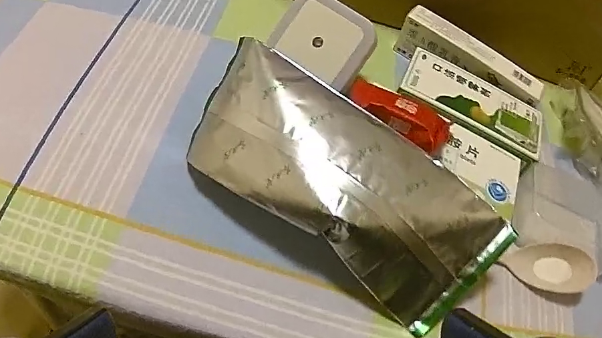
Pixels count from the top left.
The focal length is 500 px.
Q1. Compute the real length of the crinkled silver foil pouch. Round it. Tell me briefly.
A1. Around 0.20 m, longest side.

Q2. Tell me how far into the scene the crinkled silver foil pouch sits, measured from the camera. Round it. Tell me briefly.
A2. Close to 0.27 m.

